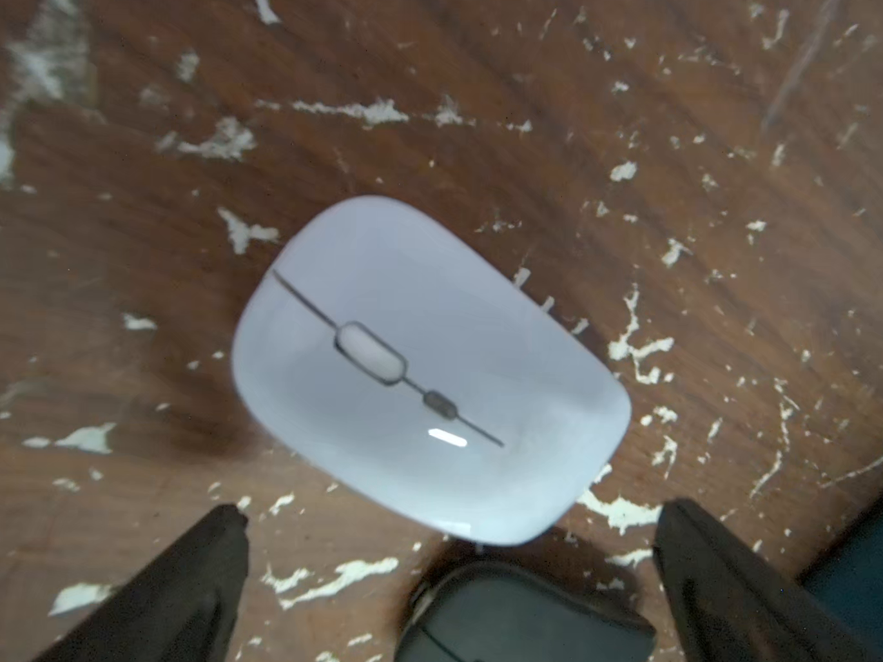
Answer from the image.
Question: In the gripper frame, how far must I translate up or down so I'm aligned with the white mouse @ <407, 371>?
Options: 0.03 metres up | 0.03 metres down
Answer: 0.03 metres up

Question: In the gripper frame, how far must I translate up or down so I'm aligned with the black mouse @ <492, 618>?
Options: 0.05 metres down | 0.05 metres up
Answer: 0.05 metres down

Question: Looking at the gripper, is the black mouse @ <492, 618> off to its left or its right?
Options: left | right
Answer: right

Question: Quick one: depth of the black mouse @ <492, 618>?
Options: 0.13 metres | 0.01 metres | 0.03 metres | 0.06 metres
Answer: 0.13 metres

Question: If we only count the gripper's forward direction, how far is the white mouse @ <407, 371> from the fingertips? Round it.
Answer: 0.01 metres

